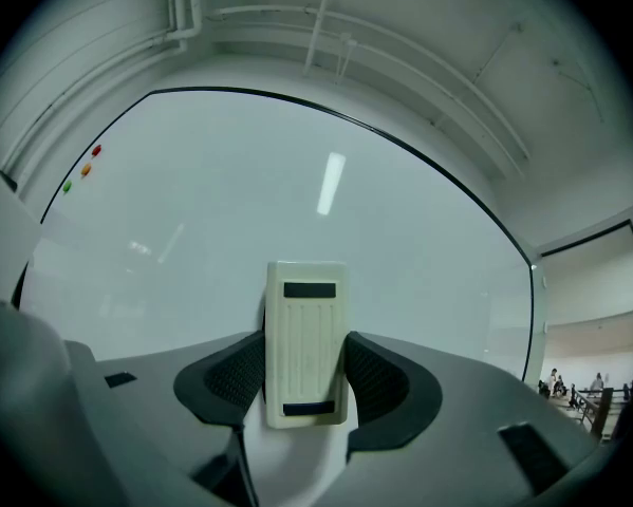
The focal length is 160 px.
> What's the camera-distance offset of pixel (358, 205) beyond the eraser located at (304, 341) in millimeters?
76 mm
> how far between pixel (358, 205) and the eraser located at (304, 341)
Answer in millimeters.
138 mm
> How far away from the viewer does pixel (225, 124) sit in millimeters?
173 mm
